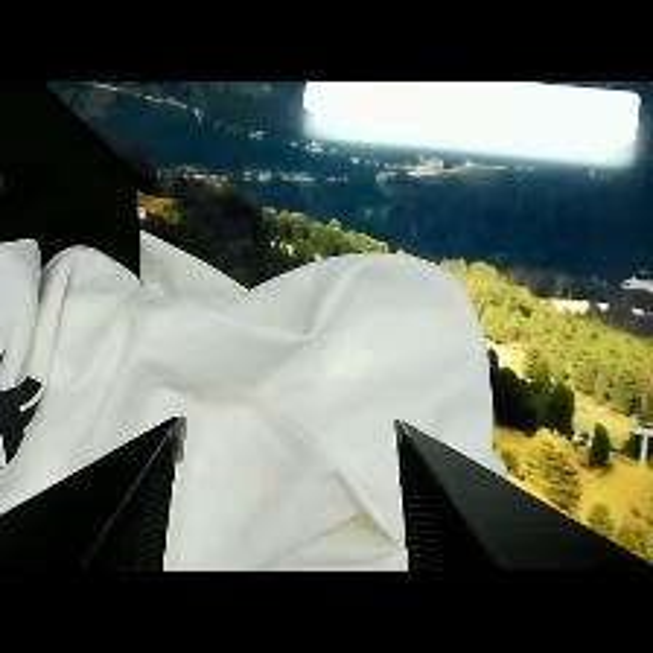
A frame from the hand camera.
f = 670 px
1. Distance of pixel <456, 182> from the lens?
41.5cm
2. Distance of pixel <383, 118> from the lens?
42.2cm
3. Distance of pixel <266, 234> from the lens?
43.0cm
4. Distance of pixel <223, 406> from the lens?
33.1cm
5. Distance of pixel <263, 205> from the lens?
43.1cm
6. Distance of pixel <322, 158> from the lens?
42.7cm
